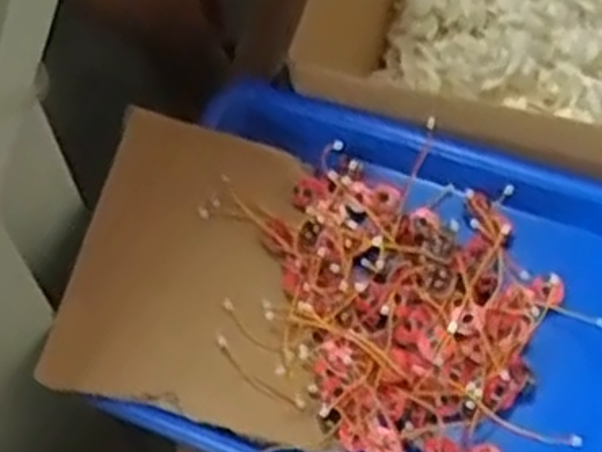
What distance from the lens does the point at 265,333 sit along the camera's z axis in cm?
64.1

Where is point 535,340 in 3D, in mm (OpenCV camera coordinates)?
(144, 70, 639)

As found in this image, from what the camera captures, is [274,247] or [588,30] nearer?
[274,247]

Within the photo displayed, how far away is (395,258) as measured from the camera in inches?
25.13

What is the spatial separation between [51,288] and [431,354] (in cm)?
22.8

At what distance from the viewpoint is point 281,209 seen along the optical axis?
0.679 meters

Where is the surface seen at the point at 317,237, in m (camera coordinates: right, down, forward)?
(0.010, 0.007, 0.651)

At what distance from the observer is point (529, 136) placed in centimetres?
67.3

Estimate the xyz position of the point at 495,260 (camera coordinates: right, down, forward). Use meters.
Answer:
(0.117, 0.021, 0.627)

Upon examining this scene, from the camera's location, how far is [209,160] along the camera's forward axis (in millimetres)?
689

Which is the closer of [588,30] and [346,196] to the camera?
[346,196]

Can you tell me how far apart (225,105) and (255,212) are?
0.094 meters

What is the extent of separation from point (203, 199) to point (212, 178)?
0.70 inches

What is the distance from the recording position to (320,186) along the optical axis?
0.684 metres

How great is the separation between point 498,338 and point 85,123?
57.8 cm

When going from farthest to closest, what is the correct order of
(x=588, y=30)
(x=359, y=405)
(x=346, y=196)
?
(x=588, y=30) → (x=346, y=196) → (x=359, y=405)

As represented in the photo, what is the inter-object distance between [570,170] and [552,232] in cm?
4.2

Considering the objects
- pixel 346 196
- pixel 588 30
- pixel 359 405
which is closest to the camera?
pixel 359 405

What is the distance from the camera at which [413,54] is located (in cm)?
102.5

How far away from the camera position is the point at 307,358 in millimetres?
634

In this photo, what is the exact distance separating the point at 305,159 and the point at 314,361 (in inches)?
5.85

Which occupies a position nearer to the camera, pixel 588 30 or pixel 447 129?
pixel 447 129

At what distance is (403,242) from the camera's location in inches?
25.85
